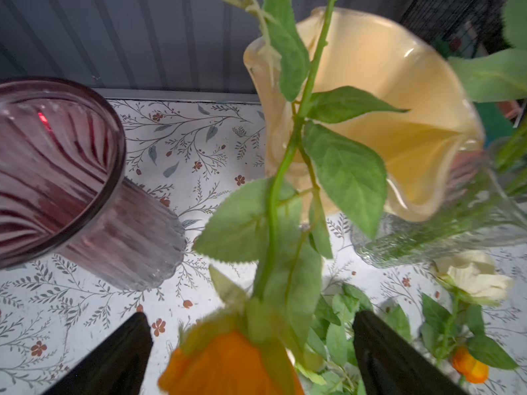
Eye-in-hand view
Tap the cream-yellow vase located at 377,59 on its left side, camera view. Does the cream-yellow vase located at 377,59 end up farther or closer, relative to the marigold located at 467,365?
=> Closer
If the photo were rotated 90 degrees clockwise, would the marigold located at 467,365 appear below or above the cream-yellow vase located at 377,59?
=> Below
